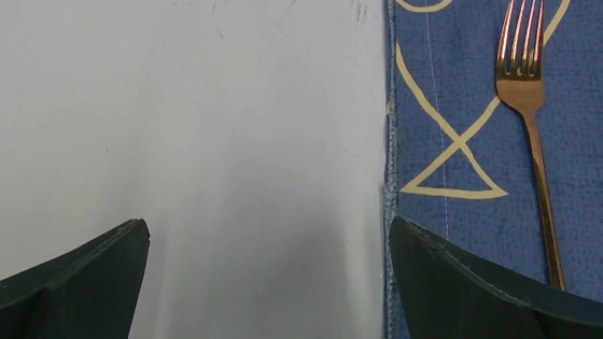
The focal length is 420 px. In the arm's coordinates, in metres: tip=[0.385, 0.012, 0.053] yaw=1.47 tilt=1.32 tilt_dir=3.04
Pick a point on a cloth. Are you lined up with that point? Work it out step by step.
Cloth: at (460, 172)
Spot straight below the gripper: (267, 256)
Error right in the image ~ 0.087 m
Error up in the image ~ 0.036 m
Image right, in the arm's axes = (cos(yaw), sin(yaw)) = (cos(1.47), sin(1.47)) = (0.101, 0.995)
Image up, in the arm's axes = (-sin(yaw), cos(yaw)) = (-0.995, 0.101)
Move = error right * image right + error up * image up = 0.087 * (0.101, 0.995) + 0.036 * (-0.995, 0.101) = (-0.027, 0.090) m
Target = tip + move = (0.385, 0.012) + (-0.027, 0.090) = (0.358, 0.102) m
Distance to move = sqrt((-0.027)**2 + 0.090**2) = 0.094 m
Lined up (within 0.02 m)? 0.094 >= 0.02, so no
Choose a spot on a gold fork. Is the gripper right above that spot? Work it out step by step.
Gold fork: at (518, 79)
Spot straight below the gripper: (267, 256)
Error right in the image ~ 0.125 m
Error up in the image ~ 0.087 m
Image right, in the arm's axes = (cos(yaw), sin(yaw)) = (cos(1.47), sin(1.47)) = (0.101, 0.995)
Image up, in the arm's axes = (-sin(yaw), cos(yaw)) = (-0.995, 0.101)
Move = error right * image right + error up * image up = 0.125 * (0.101, 0.995) + 0.087 * (-0.995, 0.101) = (-0.074, 0.133) m
Target = tip + move = (0.385, 0.012) + (-0.074, 0.133) = (0.311, 0.145) m
Distance to move = sqrt((-0.074)**2 + 0.133**2) = 0.152 m
Lined up (within 0.02 m)? 0.152 >= 0.02, so no
